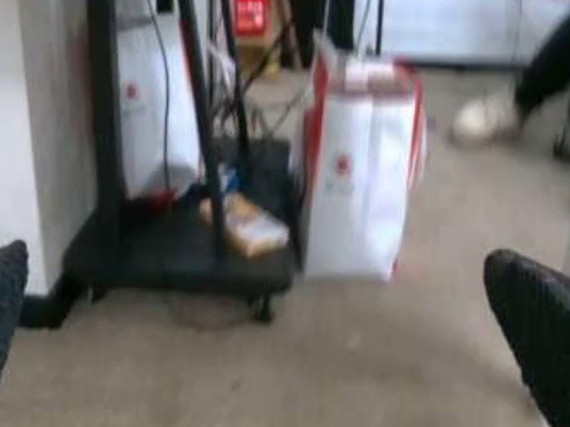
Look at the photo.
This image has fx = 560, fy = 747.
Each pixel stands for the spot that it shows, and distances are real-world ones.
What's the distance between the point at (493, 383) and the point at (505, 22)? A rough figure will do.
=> roughly 86 inches
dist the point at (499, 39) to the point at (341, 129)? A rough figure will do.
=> It's about 81 inches.
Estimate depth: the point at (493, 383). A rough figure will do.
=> Approximately 36 inches.
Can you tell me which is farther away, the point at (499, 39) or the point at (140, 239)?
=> It's the point at (499, 39).
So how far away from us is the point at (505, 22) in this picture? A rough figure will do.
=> Approximately 110 inches.
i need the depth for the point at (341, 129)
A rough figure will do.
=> That's 41 inches.
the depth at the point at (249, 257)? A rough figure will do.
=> It's about 40 inches away.
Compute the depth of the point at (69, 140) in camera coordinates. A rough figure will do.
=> 39 inches.
